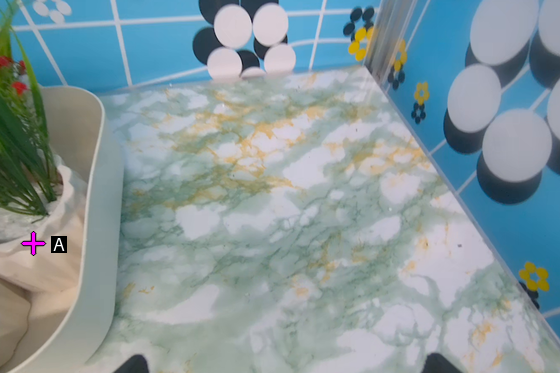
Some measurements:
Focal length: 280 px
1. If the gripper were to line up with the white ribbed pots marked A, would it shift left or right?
Left.
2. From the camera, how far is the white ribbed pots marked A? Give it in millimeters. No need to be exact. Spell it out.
One hundred ninety-nine millimetres.
